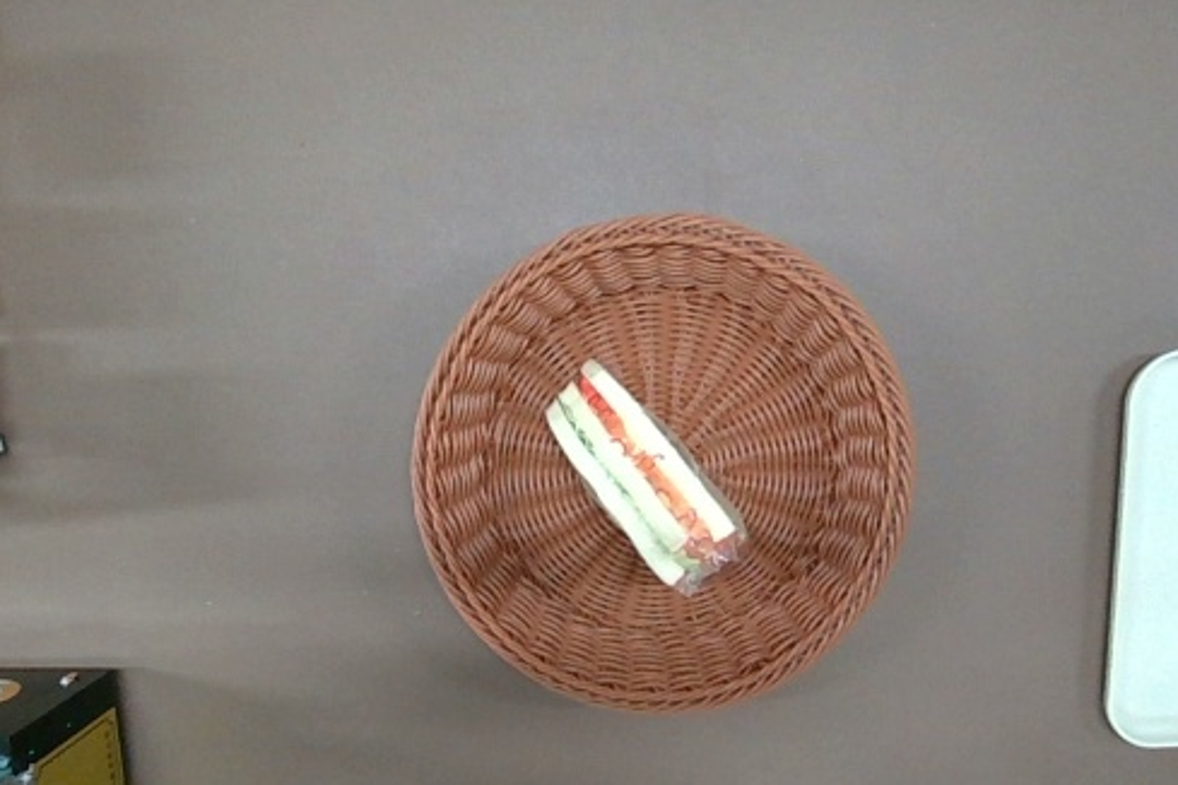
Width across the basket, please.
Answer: around 29.4 cm
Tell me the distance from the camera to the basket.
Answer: around 57.7 cm
